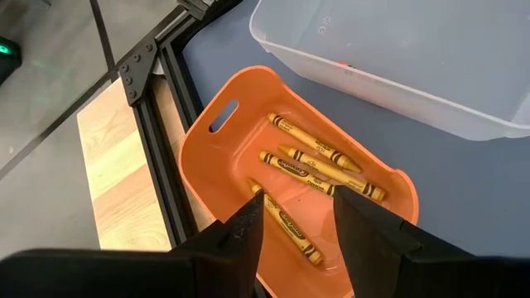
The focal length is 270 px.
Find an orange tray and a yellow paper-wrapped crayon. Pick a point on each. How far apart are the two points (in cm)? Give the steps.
Orange tray: pixel (219, 161), depth ~ 23.9 cm
Yellow paper-wrapped crayon: pixel (315, 165), depth ~ 21.5 cm
Gap in the image plane ~ 8.1 cm
Depth gap = 23.9 - 21.5 = 2.4 cm
Straight-line distance = sqrt(gap in the image plane**2 + depth gap**2) = sqrt(8.1**2 + 2.4**2) = 8.4 cm
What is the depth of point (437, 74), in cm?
19.8
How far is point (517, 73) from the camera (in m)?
0.178
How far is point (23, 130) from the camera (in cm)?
220.8
